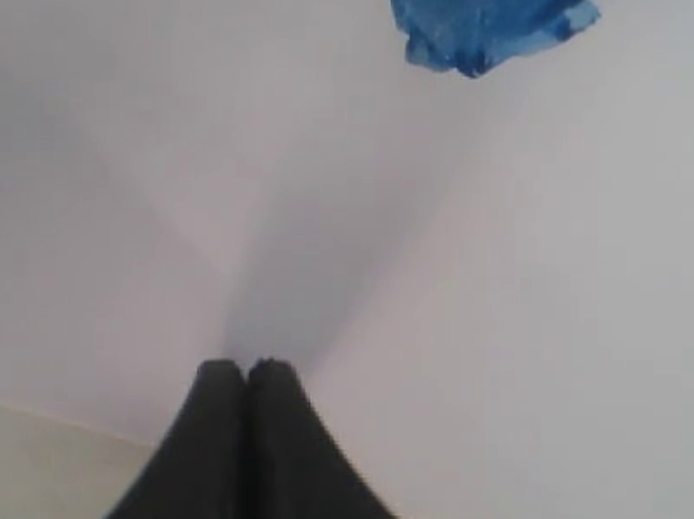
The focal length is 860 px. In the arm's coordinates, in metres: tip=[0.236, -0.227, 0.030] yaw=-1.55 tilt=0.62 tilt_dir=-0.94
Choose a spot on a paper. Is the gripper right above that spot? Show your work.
Paper: at (115, 166)
Going straight down, the gripper lands at: (208, 407)
Offset right in the image ≈ -0.015 m
Offset up in the image ≈ 0.036 m
Image right, in the arm's axes = (cos(yaw), sin(yaw)) = (cos(-1.55), sin(-1.55)) = (0.021, -1.000)
Image up, in the arm's axes = (-sin(yaw), cos(yaw)) = (1.000, 0.021)
Move = offset right × image right + offset up × image up = -0.015 × (0.021, -1.000) + 0.036 × (1.000, 0.021) = (0.036, 0.016) m
New position = tip + move = (0.236, -0.227) + (0.036, 0.016) = (0.272, -0.211) m
Length of the move = √(0.036² + 0.016²) = 0.039 m
Lined up (within 0.02 m)? 0.039 ≥ 0.02, so no
